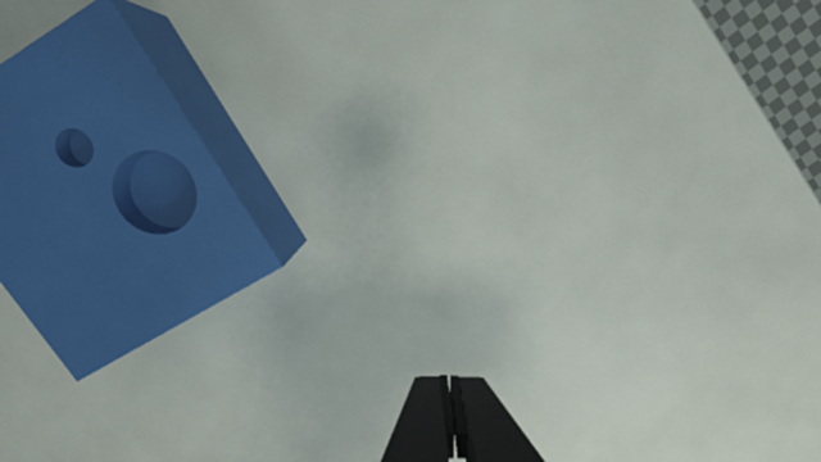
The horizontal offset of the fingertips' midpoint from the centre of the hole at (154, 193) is 0.12 meters.
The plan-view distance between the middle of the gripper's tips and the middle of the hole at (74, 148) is 0.15 meters.
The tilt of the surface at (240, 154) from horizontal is 90°.
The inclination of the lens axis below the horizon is 77°.
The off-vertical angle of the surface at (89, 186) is 90°.
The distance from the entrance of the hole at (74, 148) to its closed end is 0.01 meters.
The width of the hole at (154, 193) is 0.03 meters.
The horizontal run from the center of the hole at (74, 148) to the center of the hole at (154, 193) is 0.03 meters.
